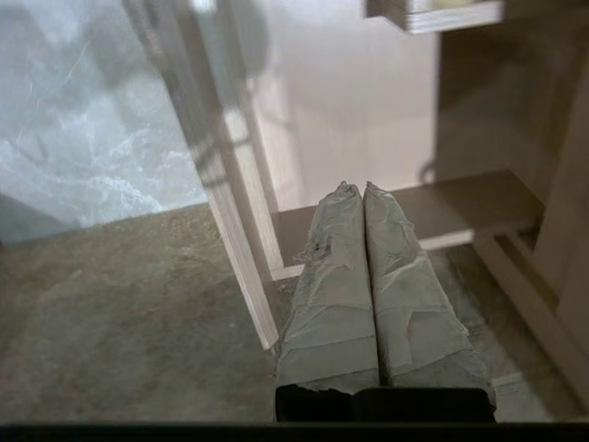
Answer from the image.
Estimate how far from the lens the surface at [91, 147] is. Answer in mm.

About 770 mm.

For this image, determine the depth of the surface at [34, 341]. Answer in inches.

Approximately 25.0 in.

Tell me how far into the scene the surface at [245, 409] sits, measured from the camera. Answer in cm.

Approximately 49.8 cm.

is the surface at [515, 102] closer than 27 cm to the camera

Nope

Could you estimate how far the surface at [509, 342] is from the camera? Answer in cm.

I'd say 49.3 cm.

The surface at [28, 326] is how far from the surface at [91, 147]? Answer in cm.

32.9 cm or so.

